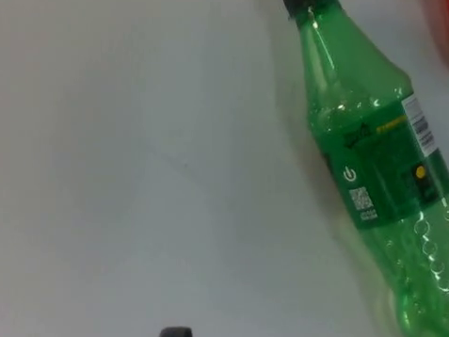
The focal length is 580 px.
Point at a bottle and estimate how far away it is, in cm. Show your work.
Position in the image: (368, 124)
Edges: (339, 189), (437, 147)
Apparent size = √((437 − 339)² + (189 − 147)²) = 107 px
Actual size ≈ 5.6 cm
Distance from the camera = focal length × actual size ÷ apparent size = 580 × 5.6 ÷ 107 = 30.4 cm
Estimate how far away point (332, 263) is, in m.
0.35
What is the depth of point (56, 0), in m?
0.31
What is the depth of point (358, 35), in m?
0.33
